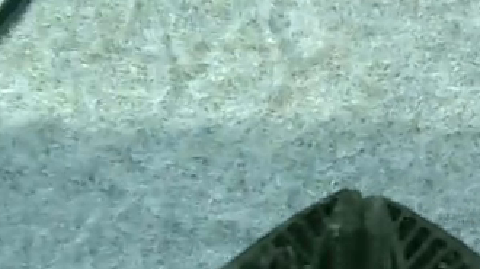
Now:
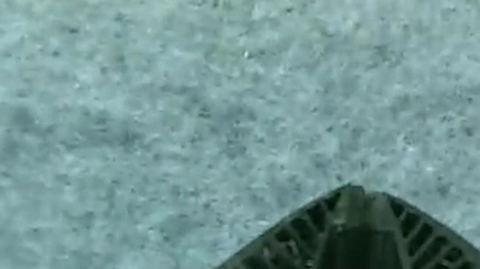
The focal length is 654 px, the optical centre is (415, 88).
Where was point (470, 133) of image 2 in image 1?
out of view
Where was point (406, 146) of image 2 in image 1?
hidden
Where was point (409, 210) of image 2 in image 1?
on the gripper
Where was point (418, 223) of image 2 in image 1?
on the gripper
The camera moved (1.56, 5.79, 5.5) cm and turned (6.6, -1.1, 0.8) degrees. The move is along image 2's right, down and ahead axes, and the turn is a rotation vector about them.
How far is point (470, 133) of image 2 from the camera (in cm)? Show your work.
In image 1: out of view, so can't triangulate
Depth by eye ~ 13.4 cm
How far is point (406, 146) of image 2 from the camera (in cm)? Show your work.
In image 1: hidden, so can't triangulate
Depth by eye ~ 13.5 cm
